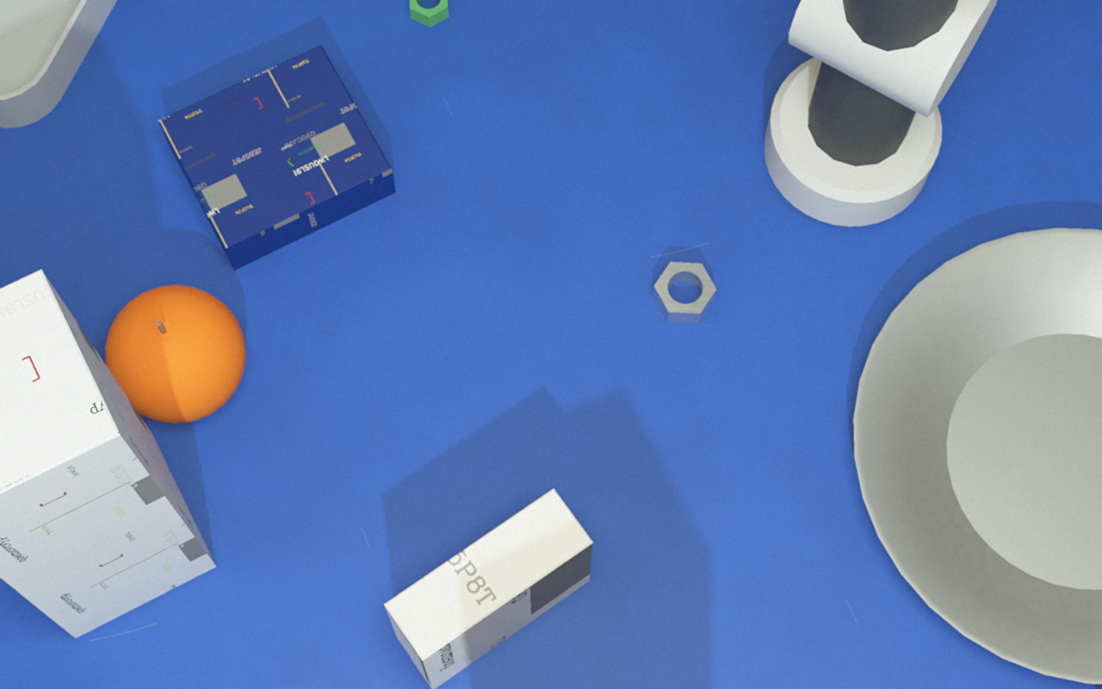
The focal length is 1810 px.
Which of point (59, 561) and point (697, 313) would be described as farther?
point (697, 313)

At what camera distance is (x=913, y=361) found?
844 mm

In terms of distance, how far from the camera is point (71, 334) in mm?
651

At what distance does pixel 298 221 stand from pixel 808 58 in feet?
0.89

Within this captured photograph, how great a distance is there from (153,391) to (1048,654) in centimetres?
41.0

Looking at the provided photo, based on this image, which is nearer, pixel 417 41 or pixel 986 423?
pixel 986 423

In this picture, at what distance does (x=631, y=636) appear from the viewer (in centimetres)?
81.4

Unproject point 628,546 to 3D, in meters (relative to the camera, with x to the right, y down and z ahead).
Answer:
(0.036, 0.092, 0.828)

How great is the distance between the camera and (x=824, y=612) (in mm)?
818

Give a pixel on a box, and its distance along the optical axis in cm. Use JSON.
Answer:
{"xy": [80, 475], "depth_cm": 65.2}

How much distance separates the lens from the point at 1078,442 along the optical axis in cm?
84.2

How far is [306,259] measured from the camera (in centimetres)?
87.8

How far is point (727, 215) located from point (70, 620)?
361mm

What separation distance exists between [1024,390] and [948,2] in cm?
22.1

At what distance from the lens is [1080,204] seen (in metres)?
0.89

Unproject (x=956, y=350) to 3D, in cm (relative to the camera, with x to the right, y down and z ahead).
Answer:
(19.1, 0.3, 85.3)

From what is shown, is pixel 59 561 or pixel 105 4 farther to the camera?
pixel 105 4

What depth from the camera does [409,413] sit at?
33.48 inches
